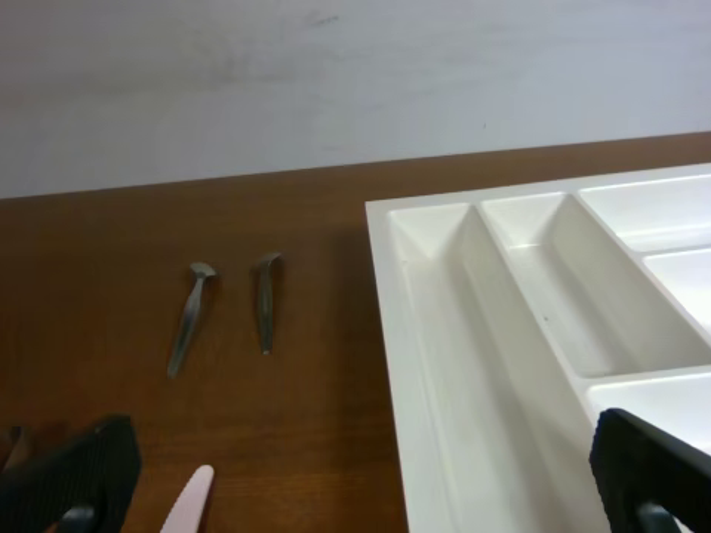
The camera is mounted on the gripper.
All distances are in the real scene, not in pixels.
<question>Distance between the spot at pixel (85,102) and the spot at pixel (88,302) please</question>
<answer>They're about 27.7 centimeters apart.</answer>
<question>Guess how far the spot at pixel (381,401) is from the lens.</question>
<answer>Maybe 30.5 centimeters.</answer>
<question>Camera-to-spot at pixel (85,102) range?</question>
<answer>57.0 centimeters.</answer>
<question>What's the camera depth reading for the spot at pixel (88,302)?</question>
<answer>That's 42.8 centimeters.</answer>
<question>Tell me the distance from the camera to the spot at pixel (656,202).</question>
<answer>That's 40.3 centimeters.</answer>
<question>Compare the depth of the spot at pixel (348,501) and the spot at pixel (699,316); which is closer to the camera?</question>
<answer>Going with the spot at pixel (348,501).</answer>
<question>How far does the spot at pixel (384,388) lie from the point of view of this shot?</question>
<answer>31.4 centimeters or so.</answer>
